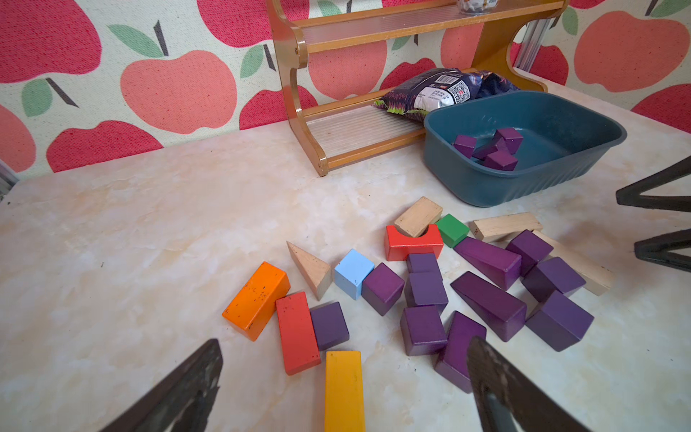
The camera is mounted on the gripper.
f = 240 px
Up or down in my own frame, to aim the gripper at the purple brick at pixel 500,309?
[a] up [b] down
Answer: [b]
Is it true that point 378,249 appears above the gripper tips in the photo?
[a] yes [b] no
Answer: [a]
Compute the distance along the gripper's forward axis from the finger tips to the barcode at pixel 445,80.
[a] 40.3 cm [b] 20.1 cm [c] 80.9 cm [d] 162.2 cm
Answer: [a]
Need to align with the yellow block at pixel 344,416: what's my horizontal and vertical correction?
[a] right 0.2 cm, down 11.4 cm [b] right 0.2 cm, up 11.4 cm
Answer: [a]
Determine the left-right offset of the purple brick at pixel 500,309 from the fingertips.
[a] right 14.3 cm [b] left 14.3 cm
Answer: [a]
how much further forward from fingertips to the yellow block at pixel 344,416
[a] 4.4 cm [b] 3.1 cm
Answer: [b]
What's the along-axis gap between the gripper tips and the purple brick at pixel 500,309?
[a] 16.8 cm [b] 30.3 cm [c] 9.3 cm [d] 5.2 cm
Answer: [c]
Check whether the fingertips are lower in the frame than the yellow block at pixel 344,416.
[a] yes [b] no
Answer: [b]
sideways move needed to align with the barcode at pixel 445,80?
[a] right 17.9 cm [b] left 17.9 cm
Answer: [a]
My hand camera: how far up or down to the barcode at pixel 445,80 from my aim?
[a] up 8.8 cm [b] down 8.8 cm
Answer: [a]
